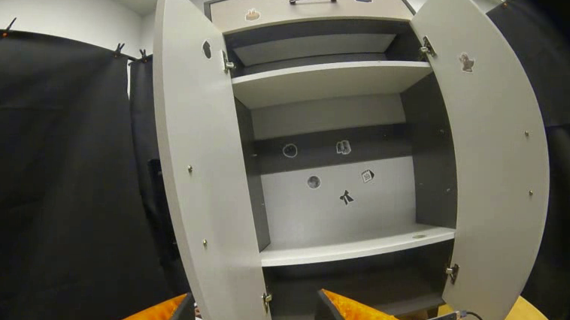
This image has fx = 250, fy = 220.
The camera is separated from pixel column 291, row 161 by 644 millimetres.
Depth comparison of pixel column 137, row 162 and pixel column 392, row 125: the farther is pixel column 137, row 162.
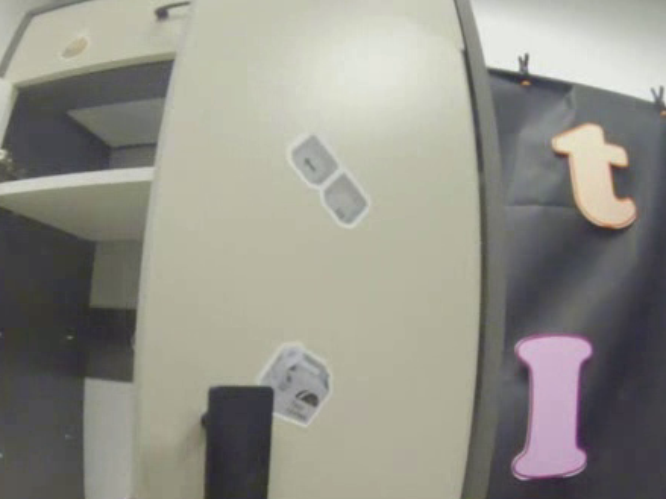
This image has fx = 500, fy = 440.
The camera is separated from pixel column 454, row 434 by 327 millimetres.
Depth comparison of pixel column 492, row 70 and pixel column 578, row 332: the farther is pixel column 492, row 70.
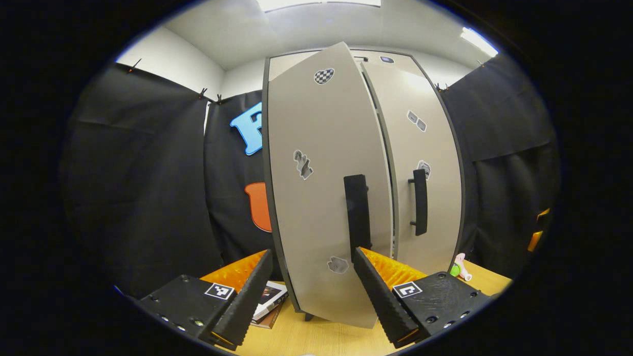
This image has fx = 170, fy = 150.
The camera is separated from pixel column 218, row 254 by 728 millimetres.
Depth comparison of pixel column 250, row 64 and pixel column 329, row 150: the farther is pixel column 250, row 64.
